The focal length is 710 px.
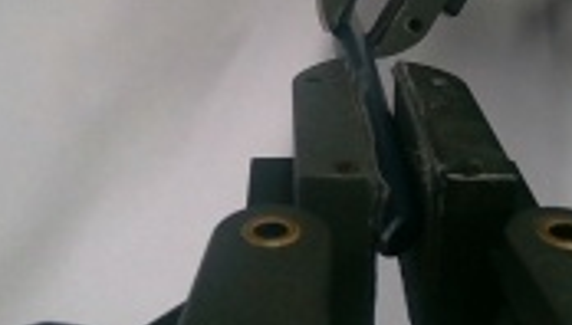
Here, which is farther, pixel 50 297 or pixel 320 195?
pixel 50 297

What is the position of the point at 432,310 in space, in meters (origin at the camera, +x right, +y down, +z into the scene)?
(0.017, 0.017, 0.085)

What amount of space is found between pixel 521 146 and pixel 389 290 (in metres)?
0.089

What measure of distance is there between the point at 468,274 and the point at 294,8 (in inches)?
7.45

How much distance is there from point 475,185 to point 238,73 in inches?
6.16

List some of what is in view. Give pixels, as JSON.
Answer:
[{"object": "thin dark shaft", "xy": [363, 73]}]

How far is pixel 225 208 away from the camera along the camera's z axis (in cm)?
19.8

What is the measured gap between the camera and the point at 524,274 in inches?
2.75

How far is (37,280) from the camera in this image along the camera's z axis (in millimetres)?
167

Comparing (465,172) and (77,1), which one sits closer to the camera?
(465,172)

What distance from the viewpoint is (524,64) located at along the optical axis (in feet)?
0.947

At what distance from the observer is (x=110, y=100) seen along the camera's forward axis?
20.4 cm

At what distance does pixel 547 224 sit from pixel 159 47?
0.167m

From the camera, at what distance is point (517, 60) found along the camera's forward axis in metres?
0.288

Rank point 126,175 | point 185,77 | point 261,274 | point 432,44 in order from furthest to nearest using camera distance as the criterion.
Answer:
point 432,44 > point 185,77 > point 126,175 > point 261,274

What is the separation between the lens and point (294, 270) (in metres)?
0.068

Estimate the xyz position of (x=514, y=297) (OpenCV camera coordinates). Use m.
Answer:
(0.023, 0.013, 0.072)

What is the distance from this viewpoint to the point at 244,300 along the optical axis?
6.4 centimetres
